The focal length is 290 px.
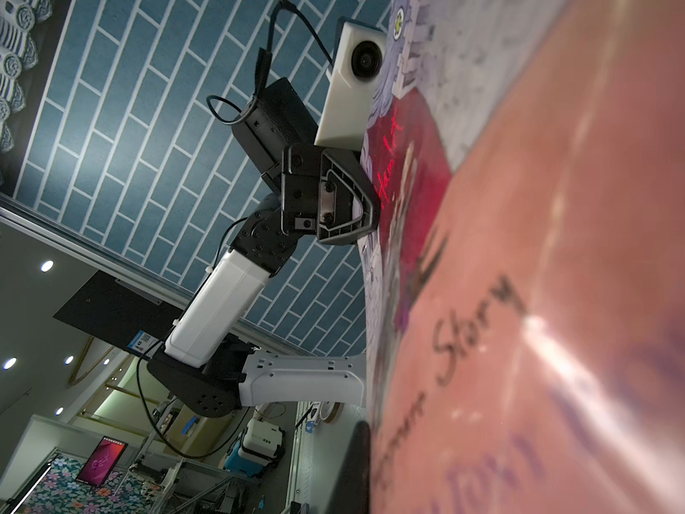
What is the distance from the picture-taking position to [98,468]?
2.563 metres

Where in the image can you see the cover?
(581, 267)

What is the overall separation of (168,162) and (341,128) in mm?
571

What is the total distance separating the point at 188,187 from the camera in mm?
651

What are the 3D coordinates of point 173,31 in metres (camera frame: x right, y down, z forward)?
(-0.288, -0.364, 0.555)

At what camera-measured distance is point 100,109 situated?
0.599m

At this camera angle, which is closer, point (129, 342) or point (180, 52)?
point (180, 52)

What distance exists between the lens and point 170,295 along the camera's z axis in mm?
714

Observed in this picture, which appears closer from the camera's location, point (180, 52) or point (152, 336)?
point (180, 52)

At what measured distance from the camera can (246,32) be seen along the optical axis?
1.821 feet

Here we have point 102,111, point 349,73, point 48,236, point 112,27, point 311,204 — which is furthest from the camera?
point 48,236

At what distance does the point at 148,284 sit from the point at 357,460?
2.499 feet

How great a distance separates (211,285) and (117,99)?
1.570 ft

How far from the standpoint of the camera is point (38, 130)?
61.2cm

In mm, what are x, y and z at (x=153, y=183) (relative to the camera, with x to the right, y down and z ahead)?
(-380, -139, 647)

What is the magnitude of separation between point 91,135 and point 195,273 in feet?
0.988

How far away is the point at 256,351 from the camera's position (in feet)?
1.447

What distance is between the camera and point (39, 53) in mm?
569
